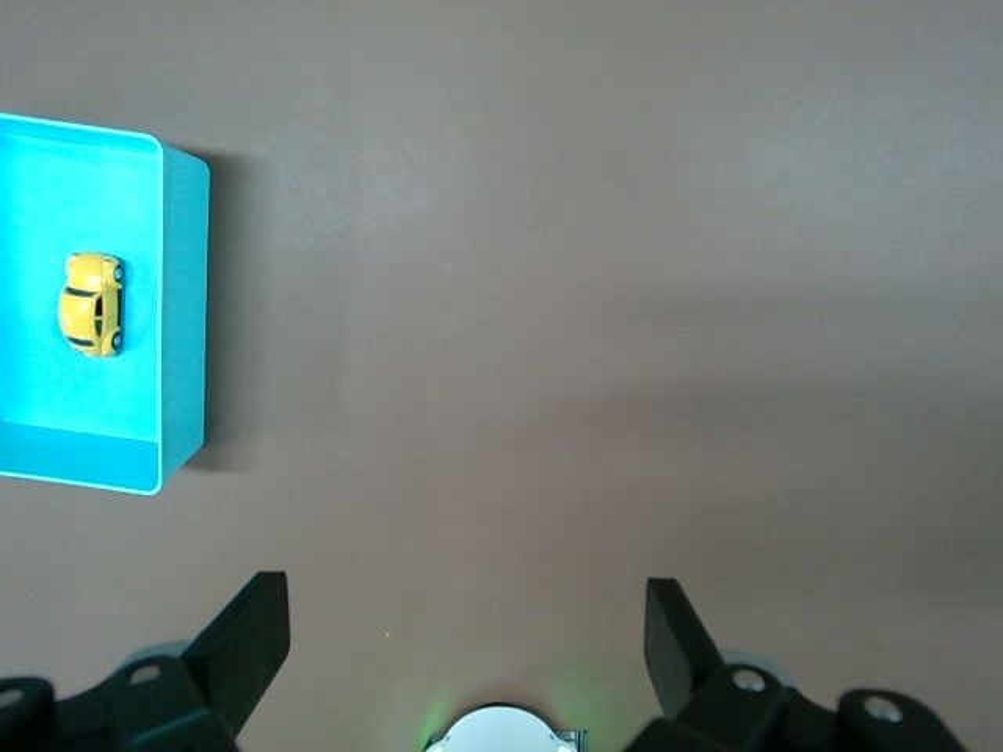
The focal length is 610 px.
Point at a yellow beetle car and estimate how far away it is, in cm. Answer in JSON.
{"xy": [91, 293], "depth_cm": 59.0}
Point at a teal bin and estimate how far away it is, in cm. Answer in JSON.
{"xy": [116, 422], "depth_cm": 65.4}
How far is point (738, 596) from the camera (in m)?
0.696
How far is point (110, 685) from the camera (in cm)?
10.4
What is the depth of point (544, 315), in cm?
62.3
